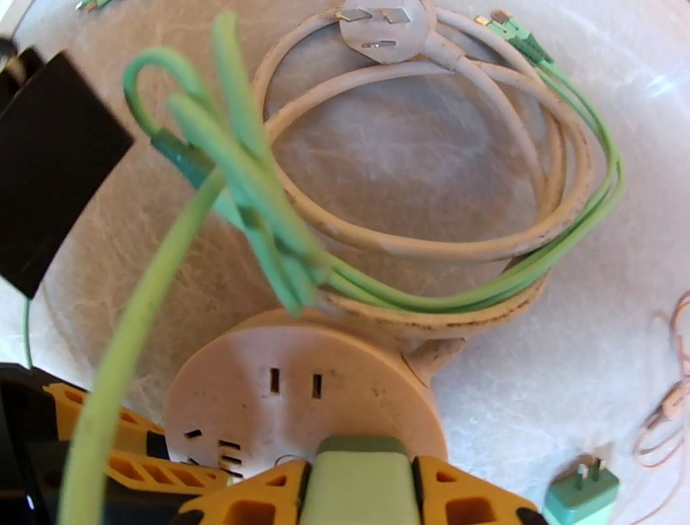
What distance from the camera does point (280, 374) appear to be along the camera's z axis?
0.340 ft

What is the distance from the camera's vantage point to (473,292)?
0.109 metres

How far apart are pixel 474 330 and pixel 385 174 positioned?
6.8 cm

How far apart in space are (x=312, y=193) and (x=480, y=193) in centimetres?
6.8

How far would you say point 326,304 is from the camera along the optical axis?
0.106 meters

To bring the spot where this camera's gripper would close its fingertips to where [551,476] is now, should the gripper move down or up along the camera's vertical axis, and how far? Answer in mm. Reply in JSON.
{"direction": "down", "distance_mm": 56}

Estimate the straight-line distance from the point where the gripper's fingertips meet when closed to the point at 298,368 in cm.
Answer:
3.3

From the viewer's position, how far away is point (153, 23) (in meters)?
0.121

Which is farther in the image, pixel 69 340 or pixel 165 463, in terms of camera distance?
pixel 69 340

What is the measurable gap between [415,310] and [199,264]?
8.4 centimetres

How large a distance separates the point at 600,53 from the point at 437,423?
21.8 cm

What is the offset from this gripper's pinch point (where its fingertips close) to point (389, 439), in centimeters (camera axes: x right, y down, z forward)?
(0.7, -0.3, 1.1)

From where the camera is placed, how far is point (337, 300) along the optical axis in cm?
10.6

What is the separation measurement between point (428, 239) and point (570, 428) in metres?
0.125

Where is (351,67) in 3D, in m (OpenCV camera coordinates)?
(-0.002, -0.089, 0.132)

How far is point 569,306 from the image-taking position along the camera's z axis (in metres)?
0.147

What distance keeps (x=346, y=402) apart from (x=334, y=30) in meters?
0.148

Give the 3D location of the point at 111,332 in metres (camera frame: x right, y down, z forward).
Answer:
(-0.109, 0.022, 0.132)

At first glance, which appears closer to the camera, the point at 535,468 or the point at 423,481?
the point at 423,481

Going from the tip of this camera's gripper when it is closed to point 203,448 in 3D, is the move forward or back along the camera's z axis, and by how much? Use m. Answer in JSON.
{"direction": "forward", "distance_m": 0.018}

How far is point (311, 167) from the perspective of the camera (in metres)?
0.134

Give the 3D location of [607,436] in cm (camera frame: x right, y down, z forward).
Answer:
(14.5, 8.9, 15.6)

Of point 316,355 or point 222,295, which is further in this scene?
point 222,295

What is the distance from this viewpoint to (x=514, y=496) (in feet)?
0.213

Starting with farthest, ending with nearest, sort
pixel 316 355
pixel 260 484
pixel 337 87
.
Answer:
pixel 337 87, pixel 316 355, pixel 260 484

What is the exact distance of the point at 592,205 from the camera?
0.386 feet

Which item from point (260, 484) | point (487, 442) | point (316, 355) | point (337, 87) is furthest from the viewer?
point (487, 442)
